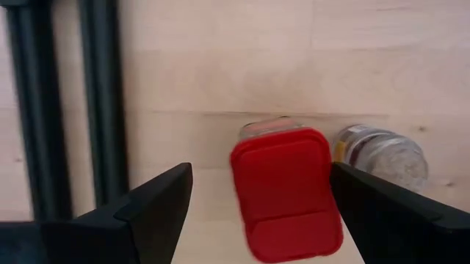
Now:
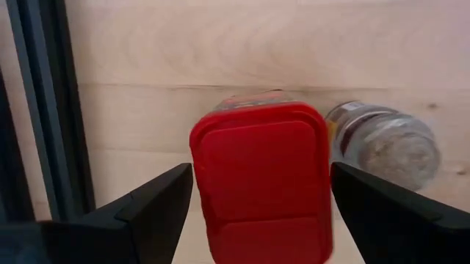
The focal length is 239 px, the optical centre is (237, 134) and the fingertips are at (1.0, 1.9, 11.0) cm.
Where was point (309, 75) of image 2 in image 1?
[321, 104]
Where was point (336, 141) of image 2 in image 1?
[346, 156]
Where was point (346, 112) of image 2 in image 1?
[353, 134]
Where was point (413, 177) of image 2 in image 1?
[408, 183]
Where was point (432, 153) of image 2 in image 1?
[422, 164]
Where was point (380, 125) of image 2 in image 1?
[380, 143]
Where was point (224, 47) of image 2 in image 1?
[248, 82]
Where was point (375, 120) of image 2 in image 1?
[377, 140]
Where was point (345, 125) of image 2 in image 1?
[353, 144]
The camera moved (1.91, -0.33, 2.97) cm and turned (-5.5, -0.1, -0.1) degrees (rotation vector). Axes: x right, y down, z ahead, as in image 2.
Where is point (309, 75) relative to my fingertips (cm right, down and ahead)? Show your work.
Same point in image 1: (321, 104)
Lens distortion: small
Corrected for the turn = (321, 104) rotated by (5.5, 0.1, 0.1) degrees = (323, 80)
Disparity in x = 323 − 309 = 14 px
Pixels from centre = 323 − 237 = 86 px
Depth = (focal length × move right − pixels from centre × move ahead) / disparity = (239 × 1.91 − 86 × 2.97) / 14 = (456.49 − 255.42) / 14 = 201.07 / 14 = 14.4 cm
Right of the camera = (x − centre x) × depth / focal length = (309 − 237) × 14.4 / 239 = 4.3 cm
Down from the camera = (y − centre y) × depth / focal length = (75 − 134) × 14.4 / 239 = -3.6 cm
Offset = (right, down, depth) − fingertips = (4.3, -3.6, 14.4) − (1.0, 1.9, 11.0) = (3.3, -5.5, 3.4) cm
Between the fingers? no
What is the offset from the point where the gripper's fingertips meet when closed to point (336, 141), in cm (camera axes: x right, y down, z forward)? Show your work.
Same point in image 1: (346, 156)
Lens distortion: small
Corrected for the turn = (346, 156) rotated by (5.5, 0.1, 0.1) degrees = (346, 133)
Disparity in x = 346 − 336 = 10 px
Pixels from centre = 346 − 237 = 109 px
Depth = (focal length × move right − pixels from centre × move ahead) / disparity = (239 × 1.91 − 109 × 2.97) / 10 = (456.49 − 323.73) / 10 = 132.76 / 10 = 13.3 cm
Right of the camera = (x − centre x) × depth / focal length = (336 − 237) × 13.3 / 239 = 5.5 cm
Down from the camera = (y − centre y) × depth / focal length = (141 − 134) × 13.3 / 239 = 0.4 cm
Offset = (right, down, depth) − fingertips = (5.5, 0.4, 13.3) − (1.0, 1.9, 11.0) = (4.5, -1.5, 2.3) cm
Between the fingers? no
